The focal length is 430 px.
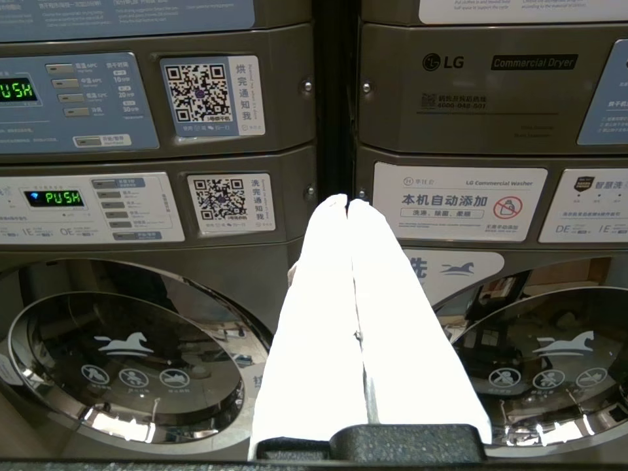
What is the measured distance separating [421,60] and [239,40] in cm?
18.2

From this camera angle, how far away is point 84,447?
3.297 feet

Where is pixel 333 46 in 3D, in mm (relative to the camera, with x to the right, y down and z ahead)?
(21, -210, 484)

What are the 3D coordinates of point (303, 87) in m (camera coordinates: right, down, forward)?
(-0.013, -0.163, 0.480)

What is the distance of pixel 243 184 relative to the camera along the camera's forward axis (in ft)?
1.757

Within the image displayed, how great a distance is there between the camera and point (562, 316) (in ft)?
2.229

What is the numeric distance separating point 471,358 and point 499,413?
18.0cm

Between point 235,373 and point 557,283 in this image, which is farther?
point 235,373

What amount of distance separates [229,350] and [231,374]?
7.1 cm

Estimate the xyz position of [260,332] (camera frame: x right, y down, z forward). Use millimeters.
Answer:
(-91, 162, 716)

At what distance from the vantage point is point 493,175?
50.6 cm

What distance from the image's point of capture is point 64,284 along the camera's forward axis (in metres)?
0.657

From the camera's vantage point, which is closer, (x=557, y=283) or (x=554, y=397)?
(x=557, y=283)

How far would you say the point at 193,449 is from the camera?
909 mm

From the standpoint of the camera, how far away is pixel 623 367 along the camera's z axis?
75.6 centimetres

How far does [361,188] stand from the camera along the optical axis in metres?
0.557

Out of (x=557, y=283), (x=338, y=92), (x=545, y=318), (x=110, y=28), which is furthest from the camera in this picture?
(x=545, y=318)

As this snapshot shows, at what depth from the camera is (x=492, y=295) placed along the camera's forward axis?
2.097 ft

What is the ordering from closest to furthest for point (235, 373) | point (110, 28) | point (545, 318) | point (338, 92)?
1. point (110, 28)
2. point (338, 92)
3. point (545, 318)
4. point (235, 373)

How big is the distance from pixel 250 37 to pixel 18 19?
223mm

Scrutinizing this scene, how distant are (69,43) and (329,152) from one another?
1.005 ft

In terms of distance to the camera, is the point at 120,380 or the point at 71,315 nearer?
the point at 71,315

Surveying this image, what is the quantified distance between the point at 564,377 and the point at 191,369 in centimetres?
67.1
